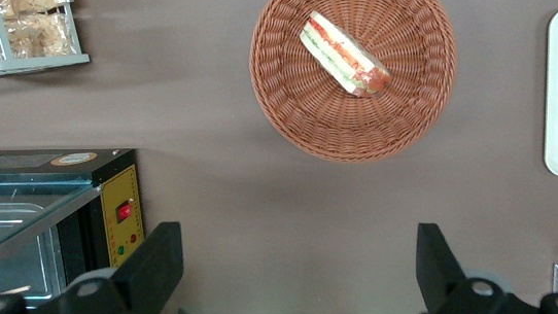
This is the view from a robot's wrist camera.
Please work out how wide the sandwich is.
5.3 cm

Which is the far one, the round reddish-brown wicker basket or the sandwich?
the round reddish-brown wicker basket

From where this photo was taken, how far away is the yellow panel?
59.1 cm

